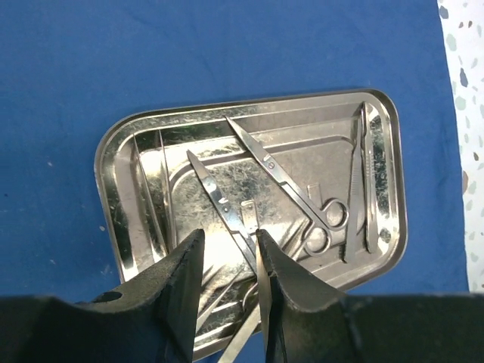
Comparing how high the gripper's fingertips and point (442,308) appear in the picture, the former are higher.
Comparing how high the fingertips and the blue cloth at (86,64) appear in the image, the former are lower.
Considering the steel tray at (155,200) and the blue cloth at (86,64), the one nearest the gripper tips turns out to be the steel tray.
